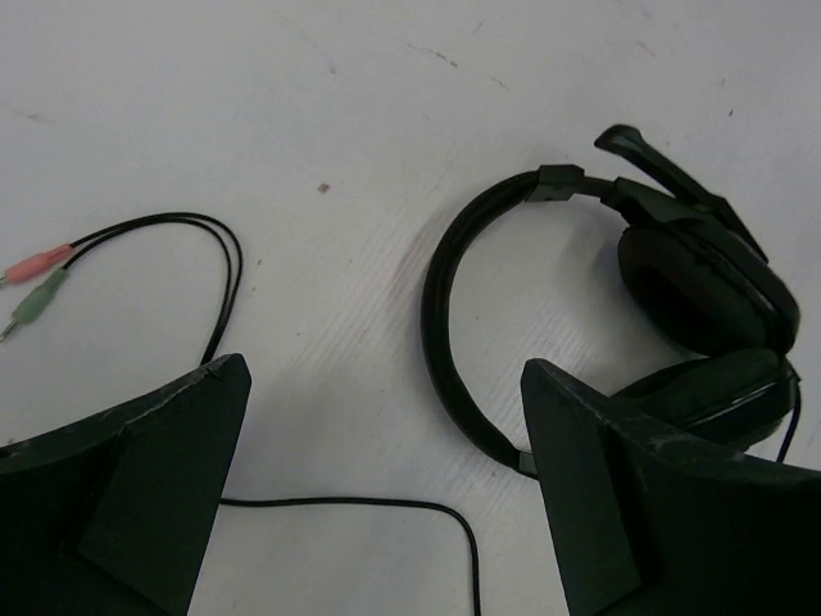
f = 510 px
From the lens, the earcup at (690,289) is about 24.1 centimetres away.
From the lens, the pink plug is about 25.6 centimetres away.
The left/right displacement of the pink plug relative to the tool tip is 18.5 centimetres to the left.
